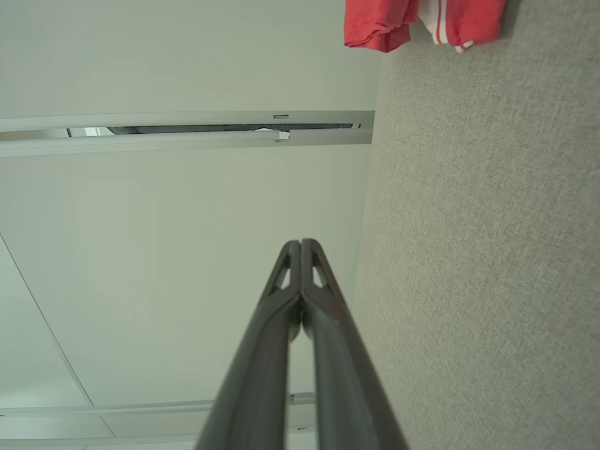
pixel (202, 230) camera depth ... 32.7 inches.
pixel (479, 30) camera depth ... 6.6 inches.
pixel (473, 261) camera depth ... 8.1 inches.
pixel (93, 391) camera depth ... 43.1 inches.
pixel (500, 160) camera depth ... 7.1 inches.
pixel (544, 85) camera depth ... 5.9 inches.
